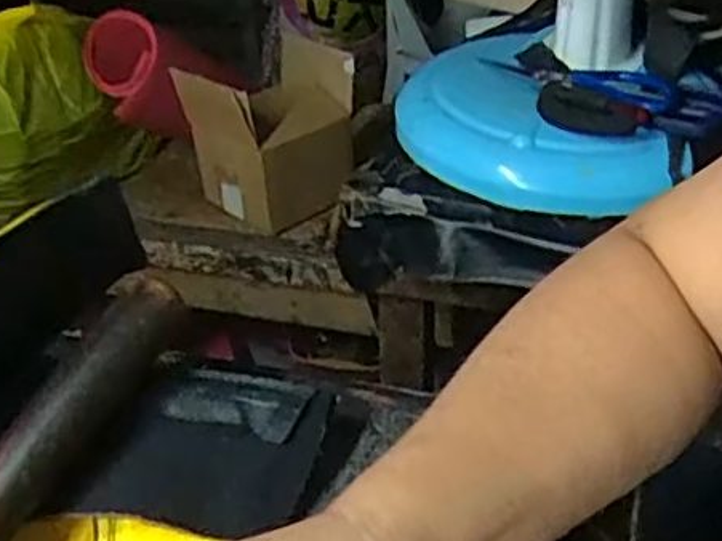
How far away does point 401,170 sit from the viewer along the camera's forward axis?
2.447ft

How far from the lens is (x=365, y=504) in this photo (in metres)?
0.259

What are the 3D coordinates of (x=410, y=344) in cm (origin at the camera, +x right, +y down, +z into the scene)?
(4.5, 6.7, 79.8)

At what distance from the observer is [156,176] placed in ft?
3.607

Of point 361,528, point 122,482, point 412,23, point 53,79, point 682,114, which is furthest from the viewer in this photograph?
point 412,23

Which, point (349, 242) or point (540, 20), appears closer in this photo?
point (349, 242)

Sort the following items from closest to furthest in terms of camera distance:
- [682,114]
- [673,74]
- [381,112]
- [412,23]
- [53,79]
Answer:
[682,114] → [673,74] → [53,79] → [381,112] → [412,23]

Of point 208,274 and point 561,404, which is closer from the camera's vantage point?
point 561,404

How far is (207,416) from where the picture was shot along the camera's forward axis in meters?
0.358

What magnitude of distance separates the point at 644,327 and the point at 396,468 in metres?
0.115

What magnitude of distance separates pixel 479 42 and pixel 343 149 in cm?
21.9

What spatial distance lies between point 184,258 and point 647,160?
1.830ft

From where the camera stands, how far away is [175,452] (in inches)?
13.61

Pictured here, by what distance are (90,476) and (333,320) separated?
683mm

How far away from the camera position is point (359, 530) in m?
0.248

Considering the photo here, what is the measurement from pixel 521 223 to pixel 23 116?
57.9 cm

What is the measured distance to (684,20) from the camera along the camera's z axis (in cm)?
80.1

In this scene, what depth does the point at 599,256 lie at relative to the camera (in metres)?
0.360

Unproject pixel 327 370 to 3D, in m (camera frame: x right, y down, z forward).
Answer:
(-0.041, 0.123, 1.110)

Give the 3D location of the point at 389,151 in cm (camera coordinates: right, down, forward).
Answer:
(2.5, -10.3, 77.7)

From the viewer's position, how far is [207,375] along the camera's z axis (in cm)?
37.4

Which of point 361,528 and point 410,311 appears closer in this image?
point 361,528

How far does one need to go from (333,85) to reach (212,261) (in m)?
0.248
